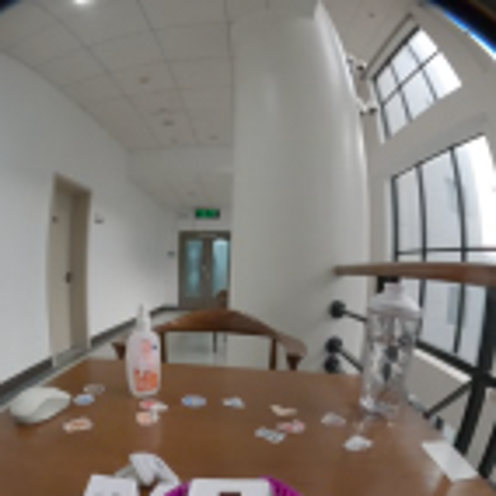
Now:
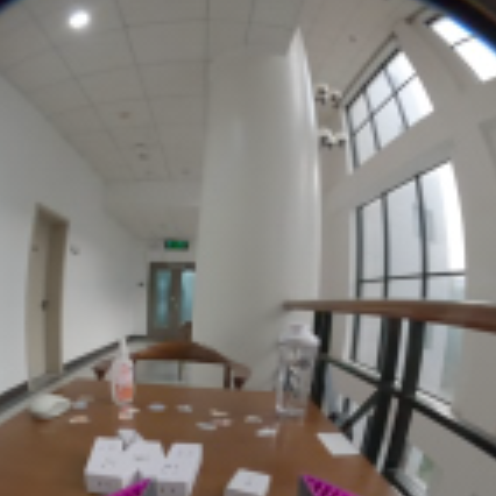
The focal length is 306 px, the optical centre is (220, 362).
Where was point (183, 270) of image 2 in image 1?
[214, 239]
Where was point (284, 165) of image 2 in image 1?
[326, 120]
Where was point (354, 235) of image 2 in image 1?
[390, 205]
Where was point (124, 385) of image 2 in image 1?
[145, 370]
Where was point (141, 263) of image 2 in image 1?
[171, 232]
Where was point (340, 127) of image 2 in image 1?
[369, 96]
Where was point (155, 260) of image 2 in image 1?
[185, 229]
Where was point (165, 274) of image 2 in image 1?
[196, 243]
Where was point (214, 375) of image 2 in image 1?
[258, 350]
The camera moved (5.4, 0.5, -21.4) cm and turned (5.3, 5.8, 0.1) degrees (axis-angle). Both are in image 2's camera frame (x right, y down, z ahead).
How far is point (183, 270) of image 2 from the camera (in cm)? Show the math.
In image 1: (214, 239)
Lens distortion: too large to triangulate
Depth ≈ 708.3 cm
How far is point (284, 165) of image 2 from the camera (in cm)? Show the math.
In image 1: (326, 120)
Lens distortion: too large to triangulate
Depth ≈ 160.2 cm
